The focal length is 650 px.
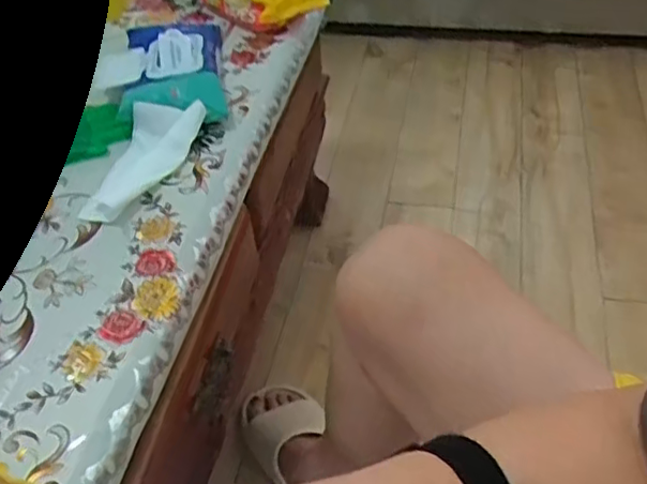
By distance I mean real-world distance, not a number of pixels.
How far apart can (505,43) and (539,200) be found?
411 mm

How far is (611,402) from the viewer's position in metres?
0.33

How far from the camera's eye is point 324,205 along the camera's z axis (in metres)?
1.14

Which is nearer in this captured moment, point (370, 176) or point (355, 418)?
point (355, 418)

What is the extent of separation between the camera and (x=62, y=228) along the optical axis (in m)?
0.57

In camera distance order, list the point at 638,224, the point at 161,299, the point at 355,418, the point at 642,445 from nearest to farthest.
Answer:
the point at 642,445
the point at 161,299
the point at 355,418
the point at 638,224

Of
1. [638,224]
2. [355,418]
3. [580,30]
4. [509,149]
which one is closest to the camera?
[355,418]

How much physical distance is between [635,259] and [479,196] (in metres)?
0.28

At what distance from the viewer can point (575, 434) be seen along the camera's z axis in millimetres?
318

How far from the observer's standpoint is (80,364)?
47.7 cm

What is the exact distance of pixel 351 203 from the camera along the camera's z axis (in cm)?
115.4

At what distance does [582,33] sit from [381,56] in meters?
0.43

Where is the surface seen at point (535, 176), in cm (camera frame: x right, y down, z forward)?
(40.2, -12.5, 123.0)

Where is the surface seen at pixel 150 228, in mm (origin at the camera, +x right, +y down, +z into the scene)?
(-152, -12, 568)

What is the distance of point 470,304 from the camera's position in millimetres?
440

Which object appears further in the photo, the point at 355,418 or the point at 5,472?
the point at 355,418

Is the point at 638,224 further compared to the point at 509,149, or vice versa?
the point at 509,149

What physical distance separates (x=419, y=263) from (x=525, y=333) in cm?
8.7

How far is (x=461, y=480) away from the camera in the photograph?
293 millimetres

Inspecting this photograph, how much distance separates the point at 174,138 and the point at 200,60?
0.12 metres

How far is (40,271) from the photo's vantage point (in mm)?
539

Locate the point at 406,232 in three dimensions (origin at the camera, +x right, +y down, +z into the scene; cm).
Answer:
(6.0, -0.7, 46.9)

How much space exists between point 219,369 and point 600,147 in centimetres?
94.0
